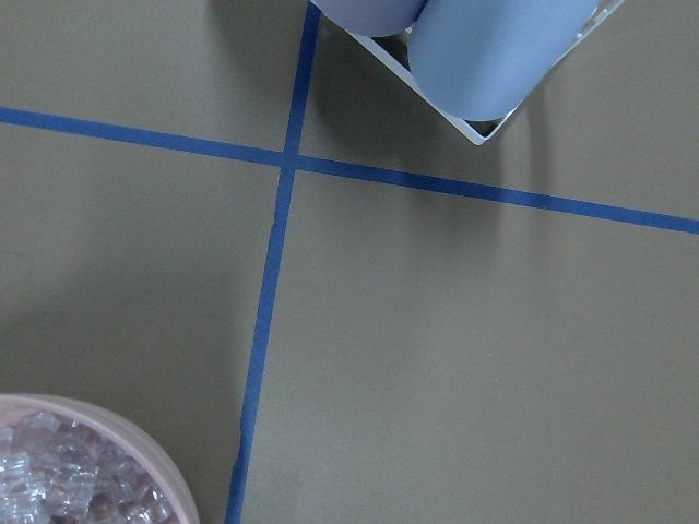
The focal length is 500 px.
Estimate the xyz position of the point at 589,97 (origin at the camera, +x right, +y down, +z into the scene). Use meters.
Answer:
(0.172, -0.117, 0.364)

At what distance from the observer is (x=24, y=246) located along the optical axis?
1.077 ft

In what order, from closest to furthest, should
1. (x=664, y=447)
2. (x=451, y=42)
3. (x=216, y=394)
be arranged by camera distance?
(x=451, y=42) → (x=216, y=394) → (x=664, y=447)

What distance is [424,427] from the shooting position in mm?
345

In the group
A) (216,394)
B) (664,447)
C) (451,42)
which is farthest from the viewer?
(664,447)

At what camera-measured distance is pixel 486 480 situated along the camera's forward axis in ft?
1.137

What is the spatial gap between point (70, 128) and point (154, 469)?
22.9cm

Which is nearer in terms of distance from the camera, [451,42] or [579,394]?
[451,42]

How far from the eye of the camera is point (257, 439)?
33.5 cm

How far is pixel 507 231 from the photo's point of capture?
0.355 metres

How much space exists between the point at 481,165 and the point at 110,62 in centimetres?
26.1

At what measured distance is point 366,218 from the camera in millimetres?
347

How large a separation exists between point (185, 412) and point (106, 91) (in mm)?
220

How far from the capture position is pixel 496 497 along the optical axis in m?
0.347

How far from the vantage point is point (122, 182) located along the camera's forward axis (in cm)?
33.5

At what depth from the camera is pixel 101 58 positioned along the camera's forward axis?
337 millimetres

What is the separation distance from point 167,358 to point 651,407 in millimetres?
338

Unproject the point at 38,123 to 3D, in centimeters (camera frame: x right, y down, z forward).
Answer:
(-20.6, -9.0, 33.2)

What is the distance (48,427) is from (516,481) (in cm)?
30.0

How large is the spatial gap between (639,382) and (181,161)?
0.354 m

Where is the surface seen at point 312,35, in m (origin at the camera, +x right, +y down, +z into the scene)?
(-0.026, -0.156, 0.349)

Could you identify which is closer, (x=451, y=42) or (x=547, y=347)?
(x=451, y=42)

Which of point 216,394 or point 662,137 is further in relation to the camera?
point 662,137
